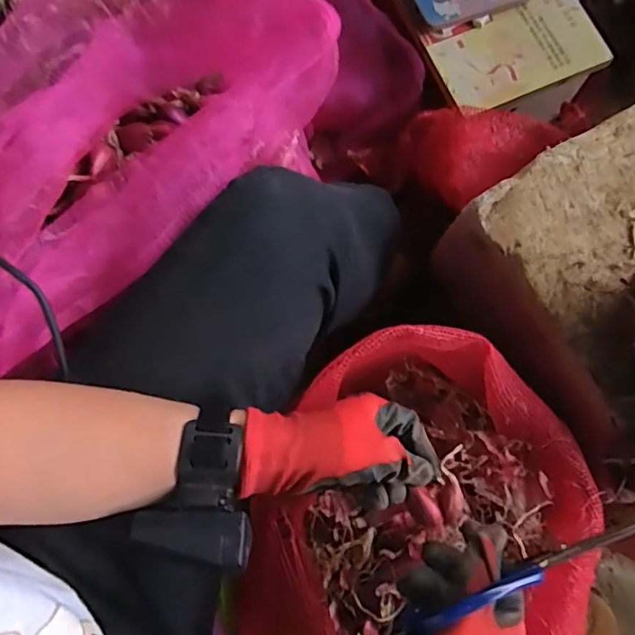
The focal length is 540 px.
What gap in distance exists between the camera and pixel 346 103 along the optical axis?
765 mm

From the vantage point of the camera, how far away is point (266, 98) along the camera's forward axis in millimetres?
376

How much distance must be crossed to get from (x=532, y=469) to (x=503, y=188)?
0.282m

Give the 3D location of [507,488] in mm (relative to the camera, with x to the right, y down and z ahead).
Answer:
(172, 154, 484)

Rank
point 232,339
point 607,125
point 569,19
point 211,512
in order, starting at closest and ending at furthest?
point 211,512 < point 232,339 < point 607,125 < point 569,19

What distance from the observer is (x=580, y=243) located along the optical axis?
1.742ft

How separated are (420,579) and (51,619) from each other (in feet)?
0.791

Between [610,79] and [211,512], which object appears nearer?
[211,512]

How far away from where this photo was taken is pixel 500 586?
345 millimetres

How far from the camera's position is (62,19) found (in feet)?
2.553

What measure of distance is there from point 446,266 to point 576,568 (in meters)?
0.355

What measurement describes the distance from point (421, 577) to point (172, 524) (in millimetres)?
186

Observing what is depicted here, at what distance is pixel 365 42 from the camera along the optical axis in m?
0.747

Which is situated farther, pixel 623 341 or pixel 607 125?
pixel 607 125

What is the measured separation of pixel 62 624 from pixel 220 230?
0.231 meters

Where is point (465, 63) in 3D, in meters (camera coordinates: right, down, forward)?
(0.205, -0.350, 0.720)

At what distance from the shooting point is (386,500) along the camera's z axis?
388mm

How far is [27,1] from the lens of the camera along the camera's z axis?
74.2 cm

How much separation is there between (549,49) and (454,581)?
2.272 ft

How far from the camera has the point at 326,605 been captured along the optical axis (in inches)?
19.09

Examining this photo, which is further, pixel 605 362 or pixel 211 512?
pixel 605 362

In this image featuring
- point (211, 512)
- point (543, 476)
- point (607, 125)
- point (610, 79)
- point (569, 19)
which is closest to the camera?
point (211, 512)

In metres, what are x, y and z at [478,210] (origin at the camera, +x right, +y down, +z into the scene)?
(0.170, -0.113, 0.553)
